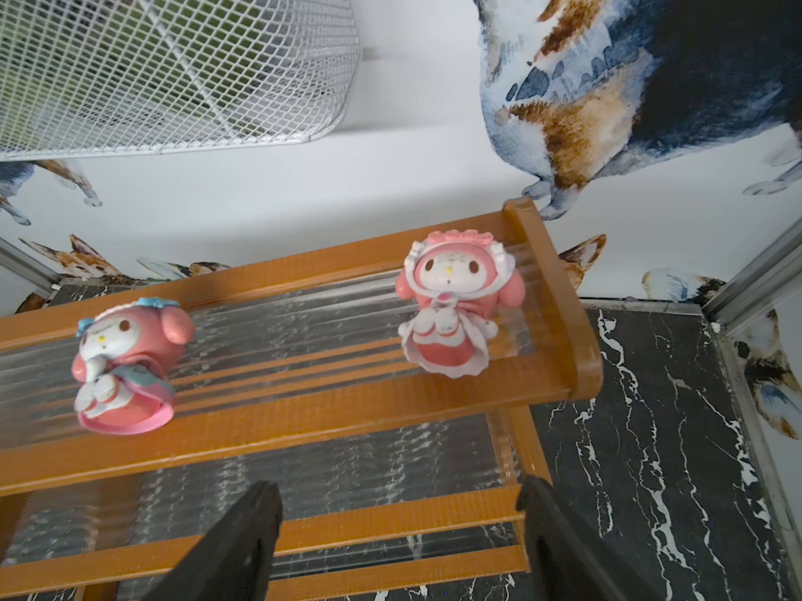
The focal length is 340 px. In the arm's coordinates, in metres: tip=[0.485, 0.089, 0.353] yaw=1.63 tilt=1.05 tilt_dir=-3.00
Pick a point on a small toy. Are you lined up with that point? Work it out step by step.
Small toy: at (136, 339)
Going straight down, the gripper lands at: (439, 525)
Gap right in the picture ~ -0.131 m
Gap up in the picture ~ 0.064 m
Picture right, in the arm's axes = (cos(yaw), sin(yaw)) = (cos(1.63), sin(1.63)) = (-0.059, 0.998)
Picture up, in the arm's axes = (-sin(yaw), cos(yaw)) = (-0.998, -0.059)
Move = gap right * picture right + gap up * picture up = -0.131 * (-0.059, 0.998) + 0.064 * (-0.998, -0.059) = (-0.056, -0.135) m
Goal = tip + move = (0.485, 0.089) + (-0.056, -0.135) = (0.429, -0.046) m
Length of the move = sqrt((-0.056)**2 + (-0.135)**2) = 0.146 m
Lined up (within 0.02 m)? 0.146 >= 0.02, so no
